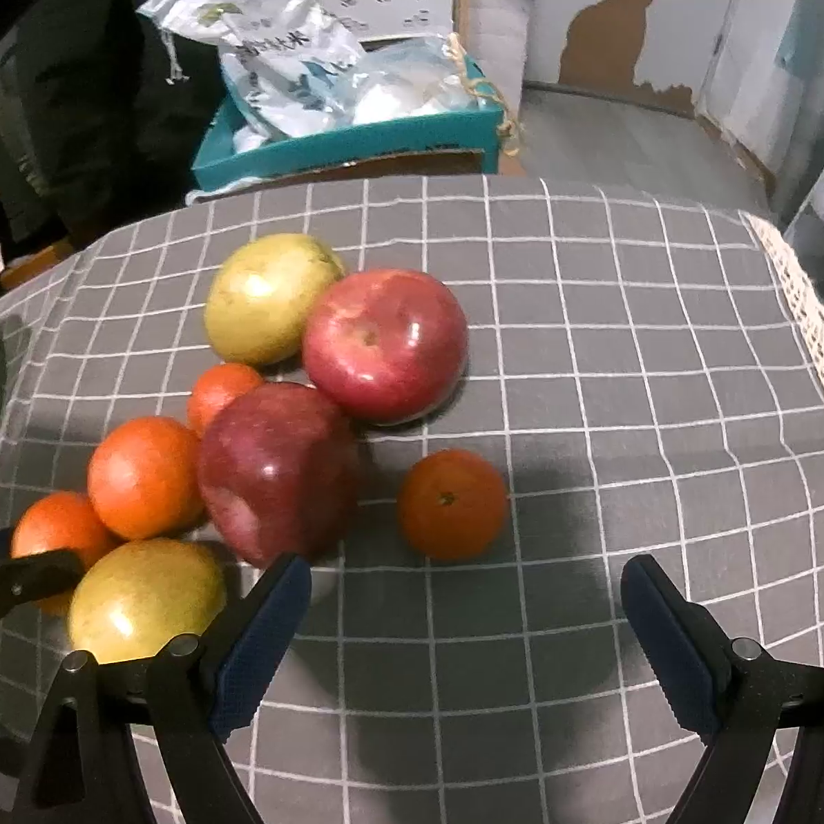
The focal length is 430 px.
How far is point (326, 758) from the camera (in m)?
0.135
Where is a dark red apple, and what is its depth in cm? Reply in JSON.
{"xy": [386, 336], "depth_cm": 16.5}
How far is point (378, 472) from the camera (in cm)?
20.2
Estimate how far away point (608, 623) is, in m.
0.173
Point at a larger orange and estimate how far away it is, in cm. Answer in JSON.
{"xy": [144, 492], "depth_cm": 13.9}
